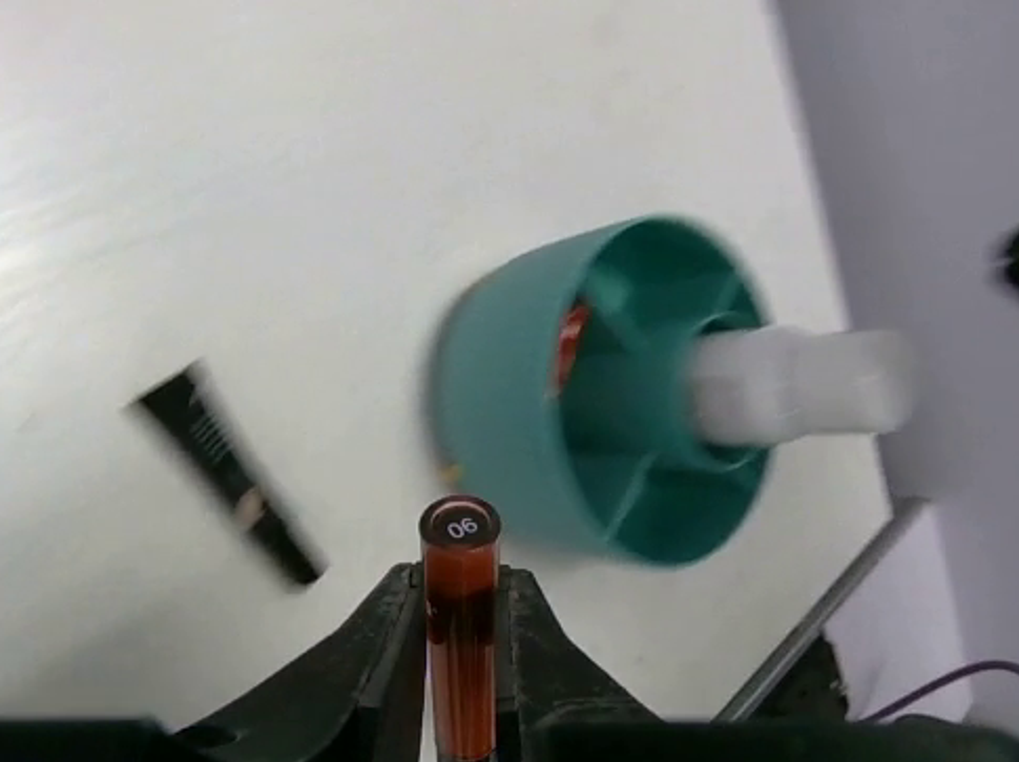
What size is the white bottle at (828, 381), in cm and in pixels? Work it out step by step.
Real size ≈ 7.6 cm
Edges: (691, 390), (913, 376)
Size in pixels = √((913 − 691)² + (390 − 376)²) = 222 px
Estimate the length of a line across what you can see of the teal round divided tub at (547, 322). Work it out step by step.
Real size ≈ 12.7 cm
Edges: (590, 232), (605, 553)
Size in pixels = √((605 − 590)² + (553 − 232)²) = 321 px
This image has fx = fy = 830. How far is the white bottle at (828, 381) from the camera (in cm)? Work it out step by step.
Distance = focal length × real size / size in pixels = 830 × 7.6 / 222 = 28.4 cm
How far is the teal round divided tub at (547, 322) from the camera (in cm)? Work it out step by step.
Distance = focal length × real size / size in pixels = 830 × 12.7 / 321 = 32.8 cm
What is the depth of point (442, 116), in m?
0.38
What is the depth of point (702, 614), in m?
0.52
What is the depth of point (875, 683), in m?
0.66
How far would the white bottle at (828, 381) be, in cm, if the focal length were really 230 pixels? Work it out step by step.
Distance = focal length × real size / size in pixels = 230 × 7.6 / 222 = 7.9 cm
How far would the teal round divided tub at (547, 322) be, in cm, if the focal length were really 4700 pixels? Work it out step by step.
Distance = focal length × real size / size in pixels = 4700 × 12.7 / 321 = 186.0 cm
